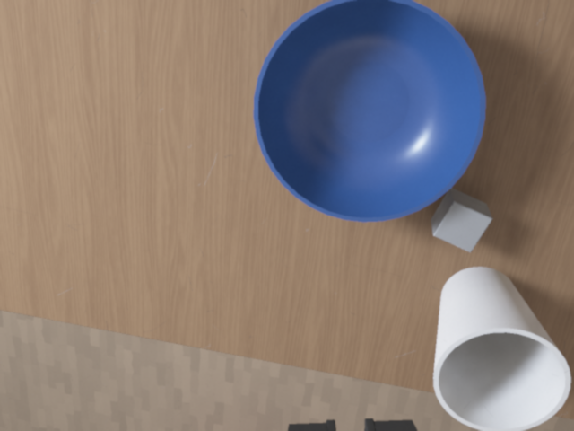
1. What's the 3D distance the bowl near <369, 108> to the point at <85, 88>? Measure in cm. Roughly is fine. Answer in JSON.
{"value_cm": 21}
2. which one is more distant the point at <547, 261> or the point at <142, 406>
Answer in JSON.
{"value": "point at <142, 406>"}
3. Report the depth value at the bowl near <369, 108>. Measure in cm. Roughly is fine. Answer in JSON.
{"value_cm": 37}
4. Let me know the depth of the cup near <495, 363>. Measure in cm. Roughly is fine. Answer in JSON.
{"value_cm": 39}
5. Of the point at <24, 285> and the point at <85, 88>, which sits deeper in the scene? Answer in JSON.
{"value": "point at <24, 285>"}
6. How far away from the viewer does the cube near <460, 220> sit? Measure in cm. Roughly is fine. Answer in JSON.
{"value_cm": 36}
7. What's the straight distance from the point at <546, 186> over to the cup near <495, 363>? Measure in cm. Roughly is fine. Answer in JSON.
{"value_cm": 13}
